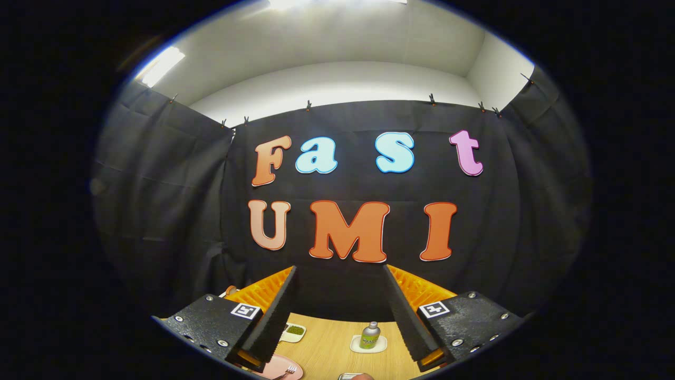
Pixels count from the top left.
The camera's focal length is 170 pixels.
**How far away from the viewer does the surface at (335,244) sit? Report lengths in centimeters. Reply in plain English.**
I'd say 69.9 cm.

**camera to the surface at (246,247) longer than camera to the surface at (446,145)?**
Yep

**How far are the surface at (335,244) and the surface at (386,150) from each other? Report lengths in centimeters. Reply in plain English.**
It comes to 51.2 cm.

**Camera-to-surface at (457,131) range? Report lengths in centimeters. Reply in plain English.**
Estimated at 65.4 cm.

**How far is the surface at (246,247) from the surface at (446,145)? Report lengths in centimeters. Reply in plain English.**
I get 120.0 cm.

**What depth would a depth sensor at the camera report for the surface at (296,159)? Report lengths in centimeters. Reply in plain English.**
About 82.5 cm from the camera.

